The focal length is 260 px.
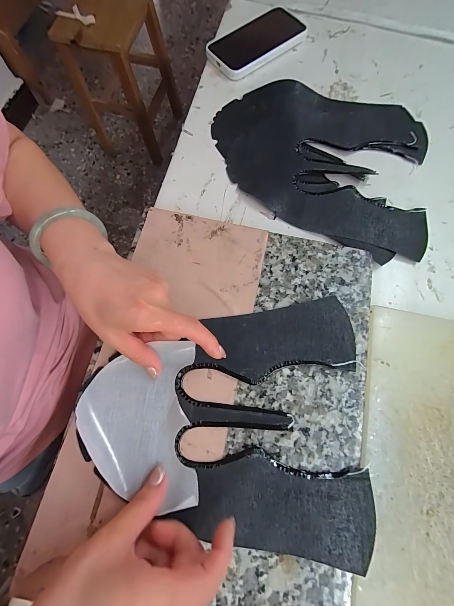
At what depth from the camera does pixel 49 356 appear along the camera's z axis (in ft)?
1.003

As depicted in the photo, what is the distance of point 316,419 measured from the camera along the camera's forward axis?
25.7cm

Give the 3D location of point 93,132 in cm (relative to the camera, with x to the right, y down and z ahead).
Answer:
(-63.3, -80.9, 125.4)

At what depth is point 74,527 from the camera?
22.8cm

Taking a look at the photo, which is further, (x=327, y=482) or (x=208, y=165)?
(x=208, y=165)

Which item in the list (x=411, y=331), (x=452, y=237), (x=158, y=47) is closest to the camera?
(x=411, y=331)

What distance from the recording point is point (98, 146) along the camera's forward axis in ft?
4.141

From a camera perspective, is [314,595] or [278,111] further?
[278,111]

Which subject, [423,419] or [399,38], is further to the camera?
[399,38]

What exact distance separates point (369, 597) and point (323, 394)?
0.529 feet

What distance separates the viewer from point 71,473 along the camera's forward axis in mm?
240

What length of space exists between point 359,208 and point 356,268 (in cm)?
9.8

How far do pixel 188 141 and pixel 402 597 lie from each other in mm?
548

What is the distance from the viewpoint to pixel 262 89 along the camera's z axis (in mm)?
398

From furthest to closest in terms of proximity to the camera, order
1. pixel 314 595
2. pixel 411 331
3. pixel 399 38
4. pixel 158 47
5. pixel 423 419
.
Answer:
1. pixel 158 47
2. pixel 399 38
3. pixel 411 331
4. pixel 423 419
5. pixel 314 595

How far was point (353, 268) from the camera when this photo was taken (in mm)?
302

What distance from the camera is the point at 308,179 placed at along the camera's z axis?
36.5 cm

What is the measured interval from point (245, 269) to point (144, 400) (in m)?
0.172

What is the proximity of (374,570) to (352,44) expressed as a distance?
0.700m

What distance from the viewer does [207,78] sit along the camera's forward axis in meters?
0.420

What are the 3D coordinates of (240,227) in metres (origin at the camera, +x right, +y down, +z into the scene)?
(0.016, -0.090, 0.316)

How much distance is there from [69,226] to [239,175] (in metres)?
0.230

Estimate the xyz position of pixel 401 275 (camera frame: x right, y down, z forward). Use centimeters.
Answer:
(21.6, -3.4, 32.6)
